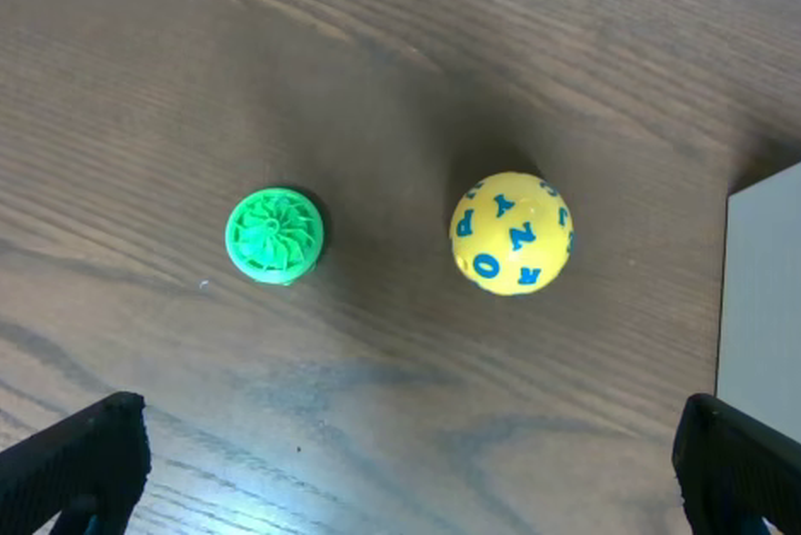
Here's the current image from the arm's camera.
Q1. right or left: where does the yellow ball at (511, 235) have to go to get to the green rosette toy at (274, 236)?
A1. left

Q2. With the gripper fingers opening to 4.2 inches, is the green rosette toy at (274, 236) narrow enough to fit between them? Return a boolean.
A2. true

